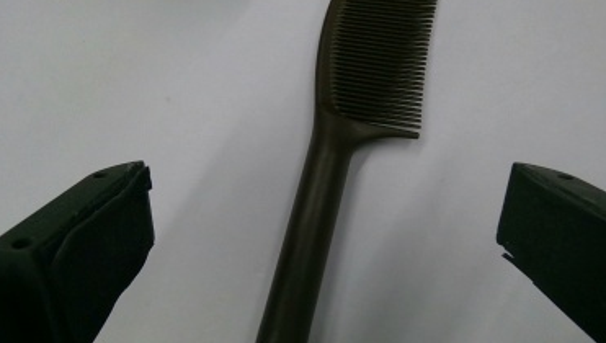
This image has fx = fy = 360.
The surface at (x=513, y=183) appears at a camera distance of 85mm.
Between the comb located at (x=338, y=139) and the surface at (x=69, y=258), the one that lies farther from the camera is the comb located at (x=338, y=139).
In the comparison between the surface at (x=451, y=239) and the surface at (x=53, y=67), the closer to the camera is the surface at (x=451, y=239).
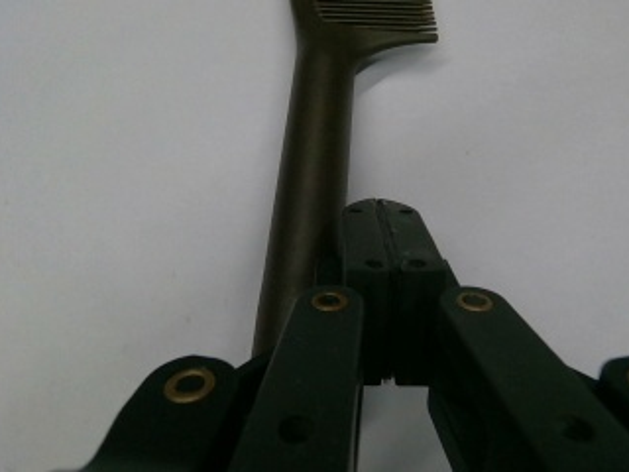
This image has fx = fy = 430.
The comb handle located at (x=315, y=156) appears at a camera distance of 103mm.
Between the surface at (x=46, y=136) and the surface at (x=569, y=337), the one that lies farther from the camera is the surface at (x=46, y=136).
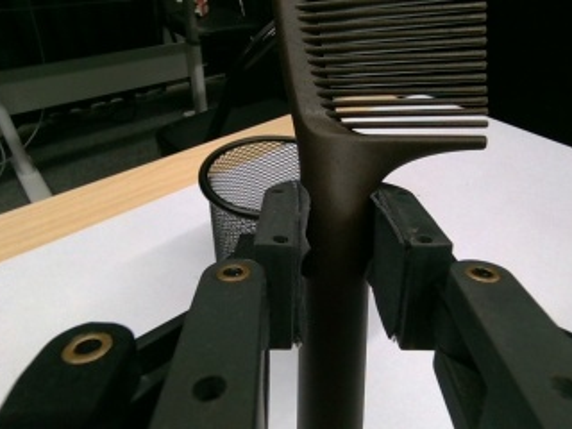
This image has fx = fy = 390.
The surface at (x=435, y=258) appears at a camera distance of 75mm.
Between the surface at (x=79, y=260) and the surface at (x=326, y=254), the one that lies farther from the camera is the surface at (x=79, y=260).
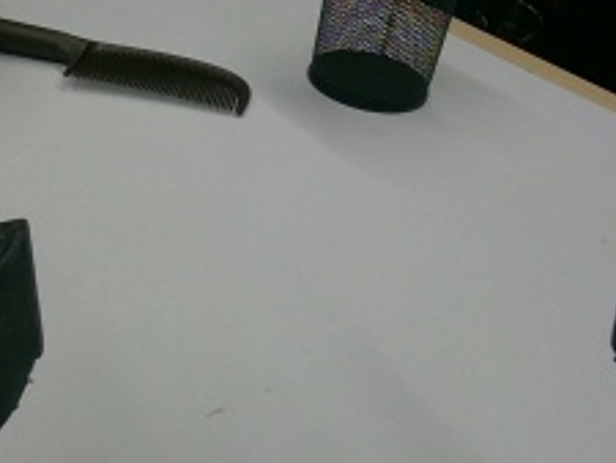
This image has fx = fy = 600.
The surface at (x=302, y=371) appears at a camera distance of 210mm.
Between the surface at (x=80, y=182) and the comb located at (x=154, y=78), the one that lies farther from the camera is the comb located at (x=154, y=78).
